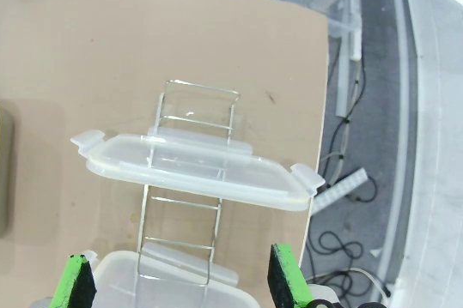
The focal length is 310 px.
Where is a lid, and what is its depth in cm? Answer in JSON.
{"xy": [259, 183], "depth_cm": 23.5}
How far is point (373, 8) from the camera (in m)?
1.220
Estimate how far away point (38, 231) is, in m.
0.375
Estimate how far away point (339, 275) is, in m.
1.368
